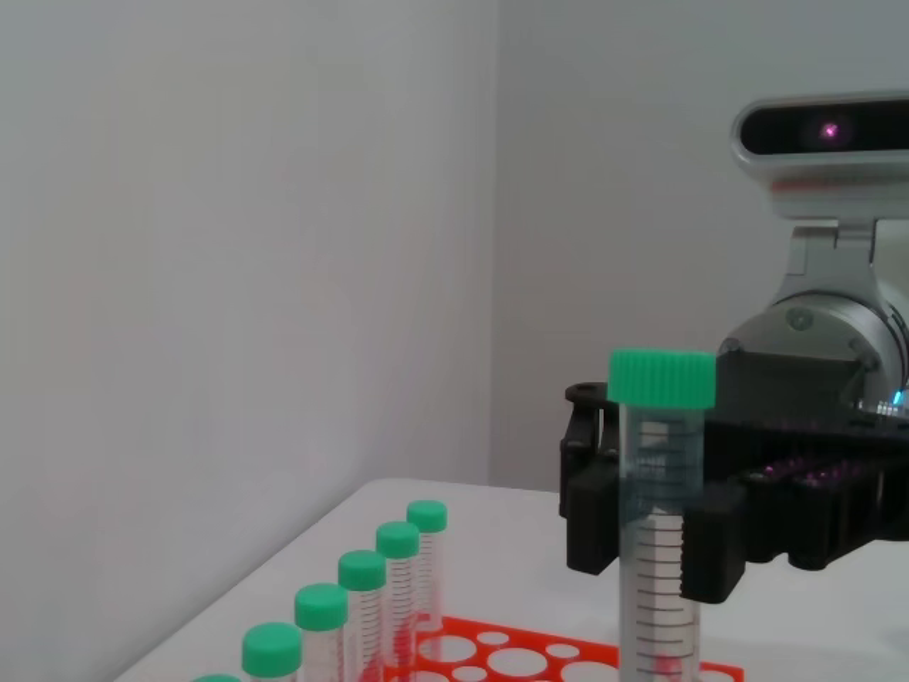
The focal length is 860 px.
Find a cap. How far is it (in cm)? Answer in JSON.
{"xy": [273, 645], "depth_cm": 31.2}
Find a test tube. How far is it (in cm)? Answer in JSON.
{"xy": [320, 604], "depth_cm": 34.3}
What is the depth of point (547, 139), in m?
1.098
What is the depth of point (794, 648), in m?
0.560
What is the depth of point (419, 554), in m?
0.434
